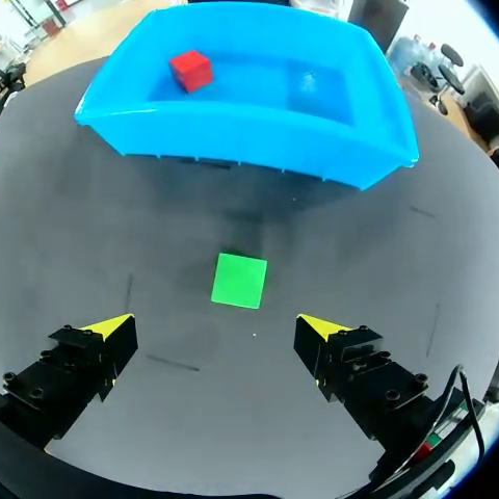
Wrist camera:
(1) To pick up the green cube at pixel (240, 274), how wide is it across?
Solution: 2.9 cm.
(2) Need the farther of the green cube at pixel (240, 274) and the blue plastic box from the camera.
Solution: The blue plastic box.
